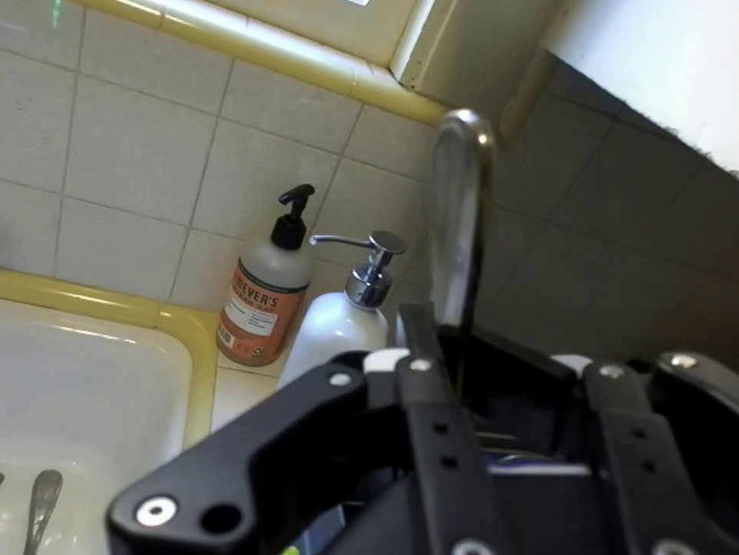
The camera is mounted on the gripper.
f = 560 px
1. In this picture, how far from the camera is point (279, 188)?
about 50 centimeters
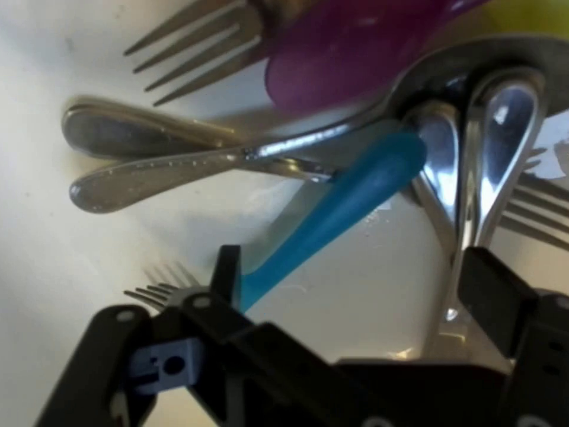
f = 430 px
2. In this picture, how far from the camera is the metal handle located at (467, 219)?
about 17 centimeters
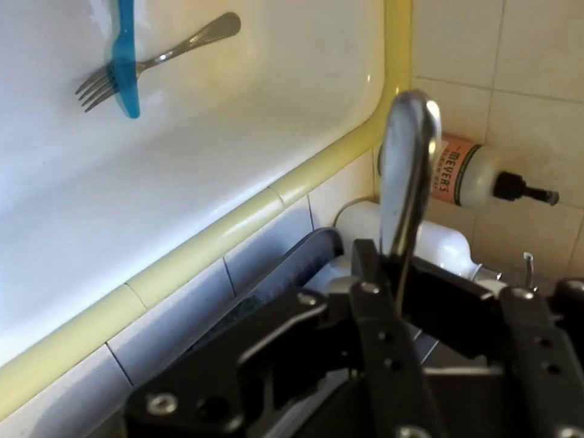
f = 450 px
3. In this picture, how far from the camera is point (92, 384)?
about 34 centimeters
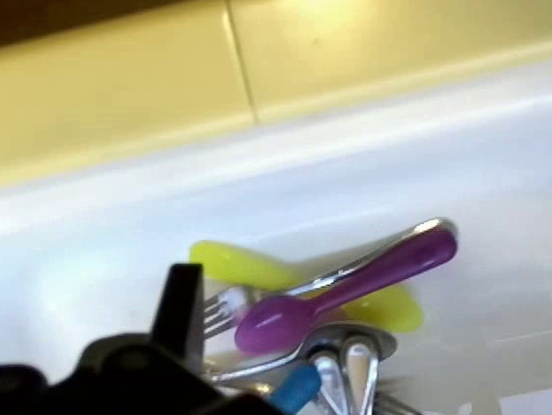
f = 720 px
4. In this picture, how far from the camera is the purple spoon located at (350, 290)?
about 47 centimeters
